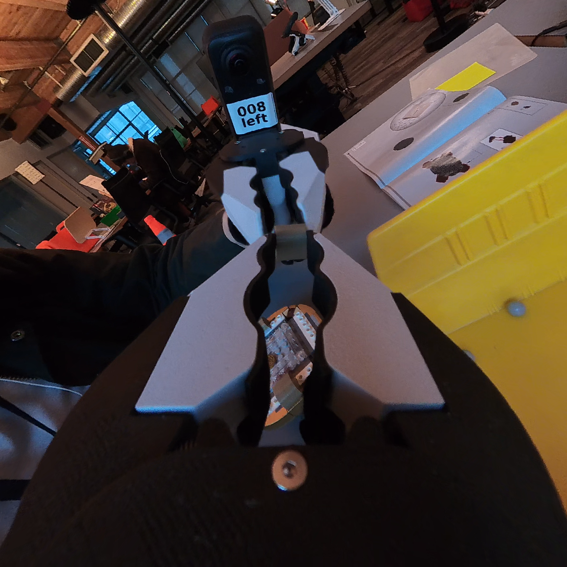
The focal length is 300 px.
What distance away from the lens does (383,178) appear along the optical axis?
38.4cm

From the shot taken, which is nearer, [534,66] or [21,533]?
[21,533]

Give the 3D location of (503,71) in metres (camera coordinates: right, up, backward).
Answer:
(0.297, 0.287, -0.371)

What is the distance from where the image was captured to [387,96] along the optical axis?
0.577 metres

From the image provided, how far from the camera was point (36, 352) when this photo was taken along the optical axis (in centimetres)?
34.1

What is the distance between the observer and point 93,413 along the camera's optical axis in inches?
2.62

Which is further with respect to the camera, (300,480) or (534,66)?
(534,66)

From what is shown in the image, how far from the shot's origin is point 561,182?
152 millimetres

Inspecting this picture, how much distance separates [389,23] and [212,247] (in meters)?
5.896

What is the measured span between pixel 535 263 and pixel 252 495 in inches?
8.36

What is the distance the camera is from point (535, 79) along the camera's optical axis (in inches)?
12.65

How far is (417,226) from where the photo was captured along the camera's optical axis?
0.554ft

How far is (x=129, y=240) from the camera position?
2.609 m

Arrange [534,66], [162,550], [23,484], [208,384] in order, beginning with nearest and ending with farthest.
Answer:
[162,550]
[208,384]
[23,484]
[534,66]

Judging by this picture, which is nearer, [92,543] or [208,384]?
[92,543]

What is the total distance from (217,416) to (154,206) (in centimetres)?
307.4

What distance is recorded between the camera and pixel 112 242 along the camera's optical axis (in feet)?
9.560

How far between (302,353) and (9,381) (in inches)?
12.35

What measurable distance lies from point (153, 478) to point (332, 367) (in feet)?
0.134

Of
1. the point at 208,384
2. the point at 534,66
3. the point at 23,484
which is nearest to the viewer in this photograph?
the point at 208,384

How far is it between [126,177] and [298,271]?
103.47 inches

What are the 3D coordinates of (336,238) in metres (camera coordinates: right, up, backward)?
(0.069, 0.059, -0.381)

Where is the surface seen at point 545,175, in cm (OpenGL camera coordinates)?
(14.0, 5.8, -15.0)
